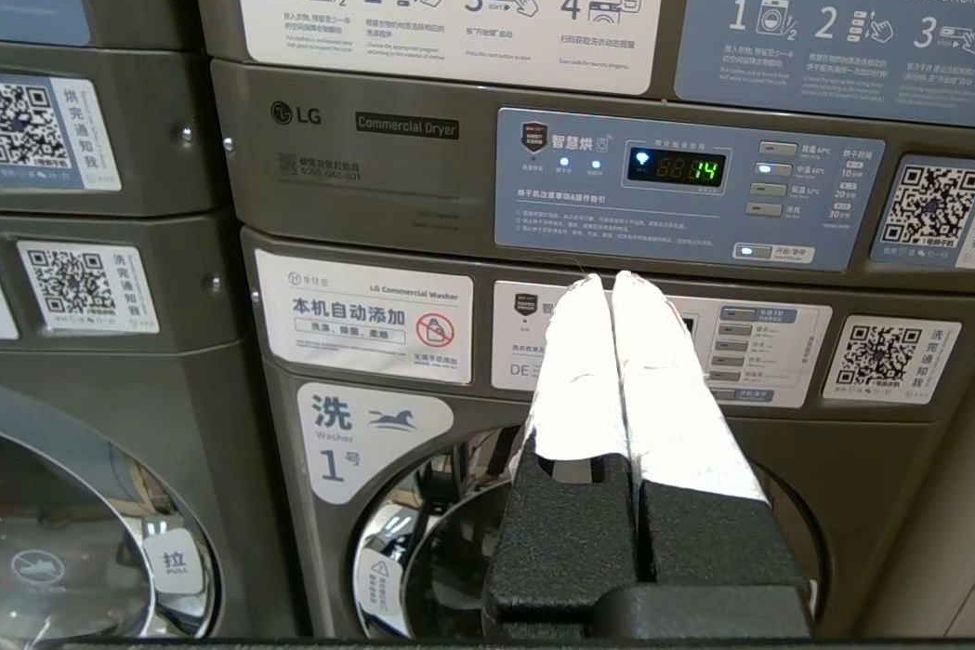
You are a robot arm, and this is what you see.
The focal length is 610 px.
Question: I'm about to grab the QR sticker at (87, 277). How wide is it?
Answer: Probably around 0.095 metres.

